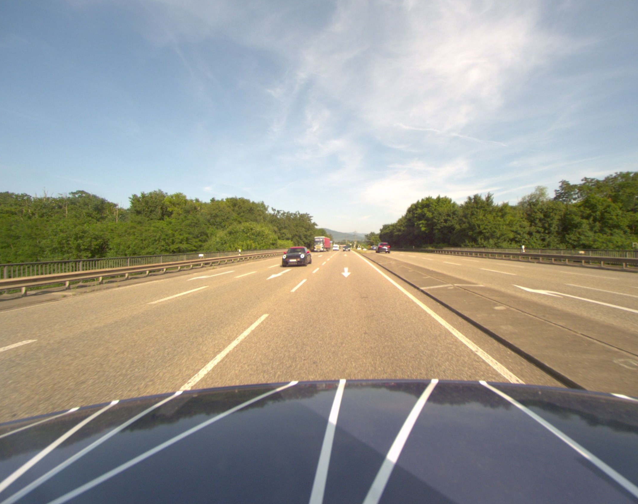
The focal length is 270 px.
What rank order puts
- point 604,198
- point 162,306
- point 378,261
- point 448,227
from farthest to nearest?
point 448,227, point 604,198, point 378,261, point 162,306

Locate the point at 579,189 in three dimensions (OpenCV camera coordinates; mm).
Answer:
(42683, -10221, 40426)

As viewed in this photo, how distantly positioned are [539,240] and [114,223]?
264 feet

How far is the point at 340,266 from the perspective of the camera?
19.5 metres

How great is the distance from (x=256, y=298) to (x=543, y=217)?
1927 inches

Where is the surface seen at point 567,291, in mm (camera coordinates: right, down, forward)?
(7980, 1274, 8040)

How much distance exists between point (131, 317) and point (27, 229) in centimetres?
6692

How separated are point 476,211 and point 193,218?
52.4 metres

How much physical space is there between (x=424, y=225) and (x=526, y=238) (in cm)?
1961

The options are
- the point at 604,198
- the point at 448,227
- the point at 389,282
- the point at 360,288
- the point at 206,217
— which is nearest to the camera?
the point at 360,288

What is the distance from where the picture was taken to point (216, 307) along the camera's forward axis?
785 centimetres

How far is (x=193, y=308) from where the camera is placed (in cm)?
784

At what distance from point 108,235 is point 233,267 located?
47.5 metres

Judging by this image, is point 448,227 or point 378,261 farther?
point 448,227

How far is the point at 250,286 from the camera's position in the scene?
1149cm

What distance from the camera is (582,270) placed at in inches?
594

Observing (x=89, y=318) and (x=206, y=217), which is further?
(x=206, y=217)

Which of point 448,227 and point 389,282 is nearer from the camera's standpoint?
point 389,282

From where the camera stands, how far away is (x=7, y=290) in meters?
8.82

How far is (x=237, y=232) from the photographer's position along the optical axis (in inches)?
1894

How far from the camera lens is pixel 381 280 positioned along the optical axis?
11.4 m

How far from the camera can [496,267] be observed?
53.4 feet

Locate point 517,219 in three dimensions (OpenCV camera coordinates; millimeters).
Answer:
(30383, -4870, 38723)
